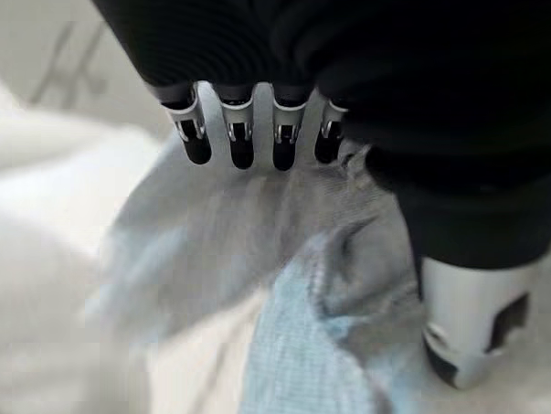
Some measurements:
> Would you say the point at (384,205) is behind the point at (145,57), depth-wise, from the camera's view? Reply YES or NO.
YES
> How far into the scene is the point at (33,393), counting from the camera?
about 241 mm
> the camera and the point at (517,383) less than 35 mm apart? Reply YES or NO.
NO
> Estimate how far from the lens the point at (471,355) is.
about 76 mm
> In three-dimensional space, how far apart are the point at (384,205) and the point at (33,393)?
about 328 mm
